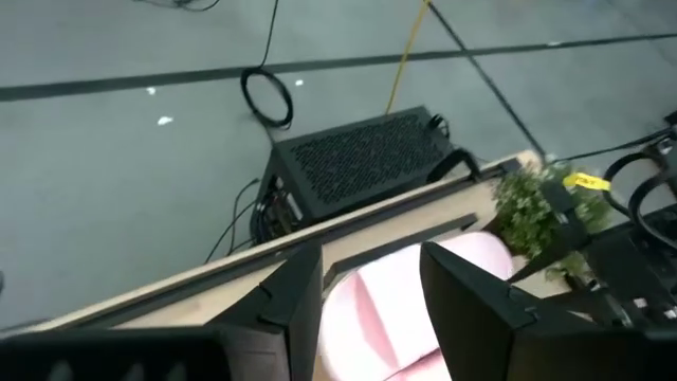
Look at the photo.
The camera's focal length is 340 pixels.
please estimate depth for pixel x=150, y=25
[A] 3.5 metres
[B] 1.6 metres
[B] 1.6 metres
How far does pixel x=571, y=155 lie from the point of view of this shot?
[A] 2.3 metres
[B] 3.7 metres
[C] 5.9 metres
[D] 9.4 metres
[A] 2.3 metres
How far does pixel x=324, y=34 sit from pixel x=439, y=102?
[A] 0.8 metres
[B] 1.4 metres
[C] 4.6 metres
[D] 2.6 metres
[A] 0.8 metres
Tell me how far it is between pixel x=571, y=155 and pixel x=150, y=25.
[A] 2.6 metres
[B] 1.4 metres
[A] 2.6 metres
How much farther from the camera is pixel x=439, y=102 than pixel x=256, y=115?
[A] 0.9 metres
[B] 1.5 metres
[C] 0.5 metres
[D] 2.7 metres
[C] 0.5 metres
What's the depth of pixel x=324, y=34 in this frame?
[A] 2.0 metres
[B] 0.9 metres
[C] 4.4 metres
[A] 2.0 metres
Length of the straight line joining pixel x=256, y=115 and pixel x=568, y=148?
[A] 2.1 metres
[B] 3.6 metres
[A] 2.1 metres
